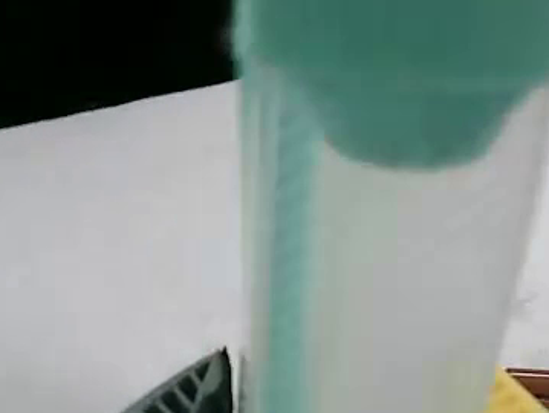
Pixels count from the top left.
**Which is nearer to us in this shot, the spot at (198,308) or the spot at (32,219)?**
The spot at (198,308)

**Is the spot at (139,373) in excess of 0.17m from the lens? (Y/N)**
Y

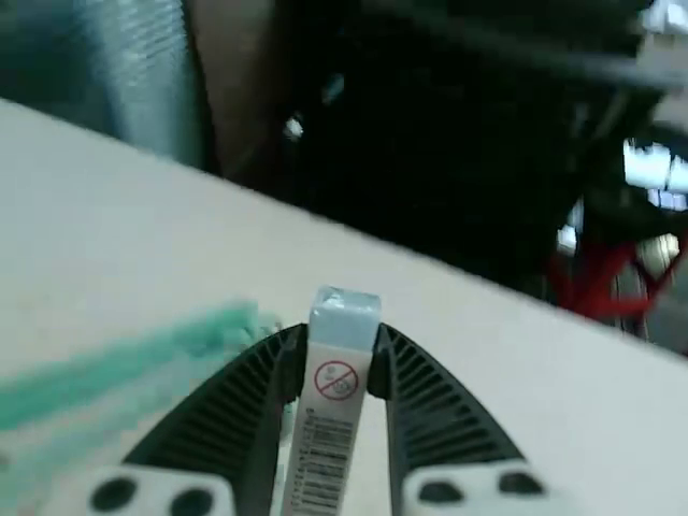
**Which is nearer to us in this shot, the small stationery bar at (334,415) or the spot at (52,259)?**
The small stationery bar at (334,415)

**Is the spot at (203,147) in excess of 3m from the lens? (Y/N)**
N

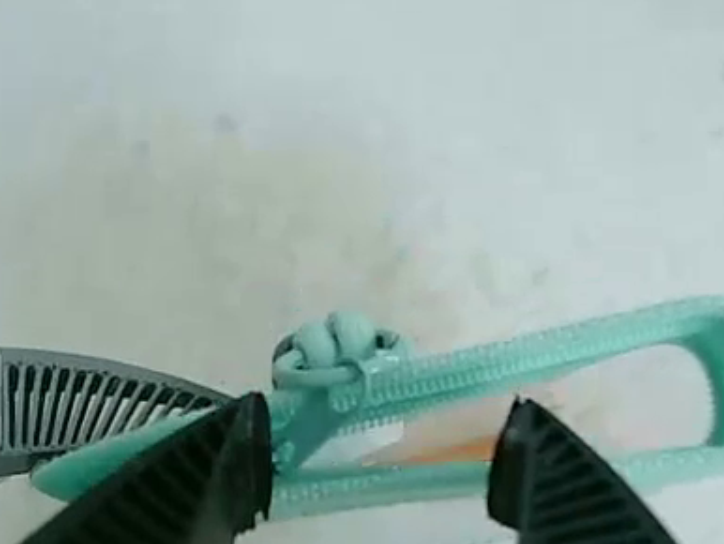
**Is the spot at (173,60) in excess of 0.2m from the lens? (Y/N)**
Y

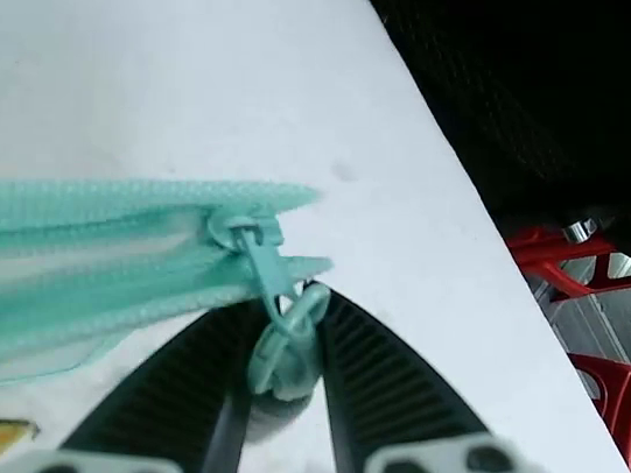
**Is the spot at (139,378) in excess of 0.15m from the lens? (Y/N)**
N

